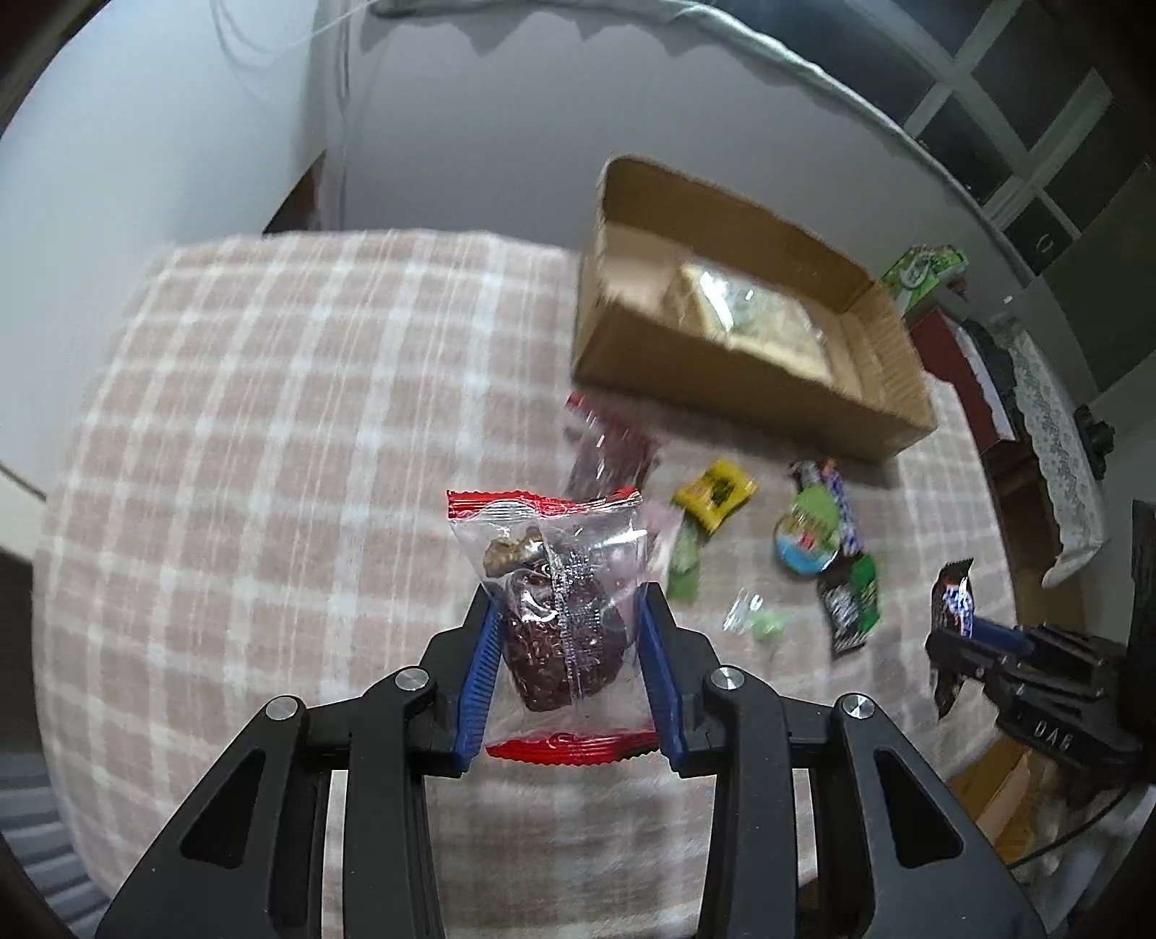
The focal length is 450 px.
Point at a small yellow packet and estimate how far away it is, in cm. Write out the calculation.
Position in the image: (724, 487)
Endpoints: (699, 477), (733, 511)
Size in the image = sqrt((733 - 699)^2 + (511 - 477)^2) = 48 px
Physical size ≈ 2.5 cm
Depth = focal length * physical size / size in the image = 450 * 2.5 / 48 = 23.4 cm
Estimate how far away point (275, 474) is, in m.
0.175
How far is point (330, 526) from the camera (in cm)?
17.5
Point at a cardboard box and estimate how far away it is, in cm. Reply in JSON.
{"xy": [660, 219], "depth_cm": 29.1}
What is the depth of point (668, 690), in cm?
7.6
